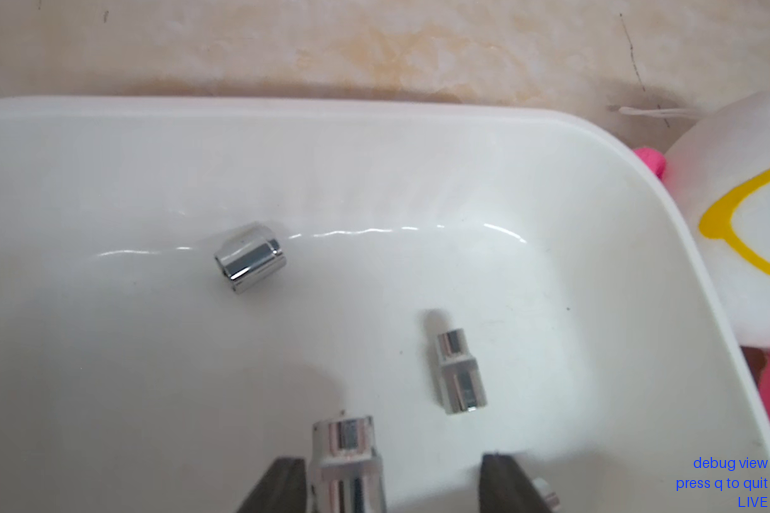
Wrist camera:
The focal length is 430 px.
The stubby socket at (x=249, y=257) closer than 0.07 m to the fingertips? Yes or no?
no
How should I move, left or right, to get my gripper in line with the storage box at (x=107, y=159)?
left
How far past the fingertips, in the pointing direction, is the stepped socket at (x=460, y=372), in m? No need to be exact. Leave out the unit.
0.06
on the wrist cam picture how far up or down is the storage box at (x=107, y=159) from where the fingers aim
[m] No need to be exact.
up: 0.05
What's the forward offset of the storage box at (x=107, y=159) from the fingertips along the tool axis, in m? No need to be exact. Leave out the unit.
0.06
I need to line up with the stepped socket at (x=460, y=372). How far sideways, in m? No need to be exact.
right: 0.03
